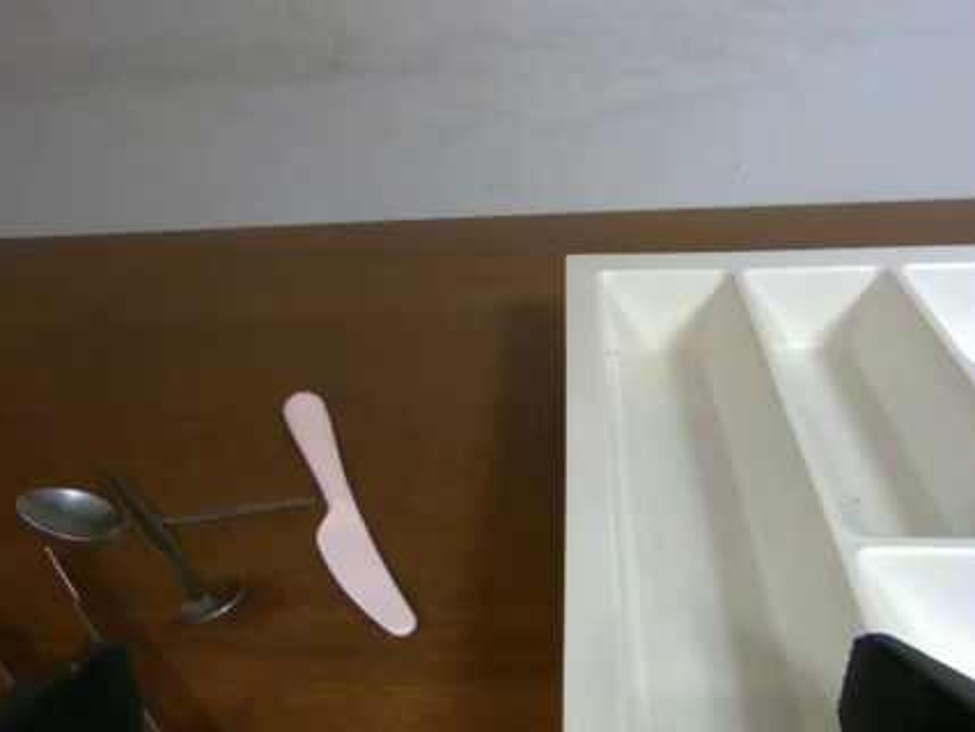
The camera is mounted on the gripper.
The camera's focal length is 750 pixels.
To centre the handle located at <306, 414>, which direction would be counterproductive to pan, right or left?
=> right
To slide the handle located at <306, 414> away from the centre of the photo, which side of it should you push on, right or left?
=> right
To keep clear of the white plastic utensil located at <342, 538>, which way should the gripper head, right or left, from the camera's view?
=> right
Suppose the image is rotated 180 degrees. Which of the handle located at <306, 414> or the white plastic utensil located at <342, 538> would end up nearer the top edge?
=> the white plastic utensil
